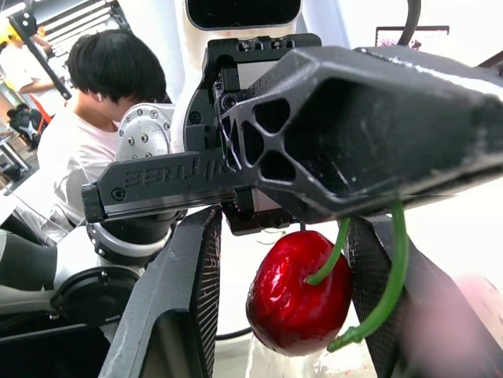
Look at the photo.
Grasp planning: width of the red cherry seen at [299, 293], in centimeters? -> 2.4 centimeters
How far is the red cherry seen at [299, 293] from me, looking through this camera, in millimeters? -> 72 millimeters
